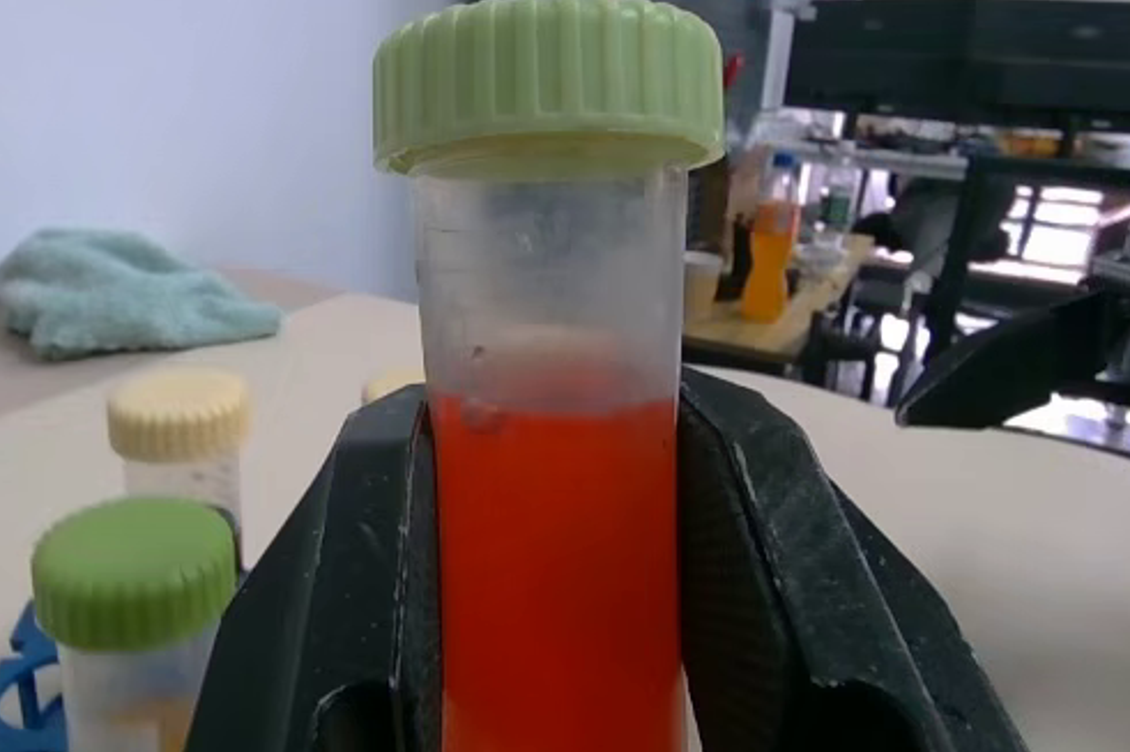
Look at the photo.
What's the grasp width for the green cap at (134, 571)?
A: 0.050 m
B: 0.023 m
C: 0.034 m
C: 0.034 m
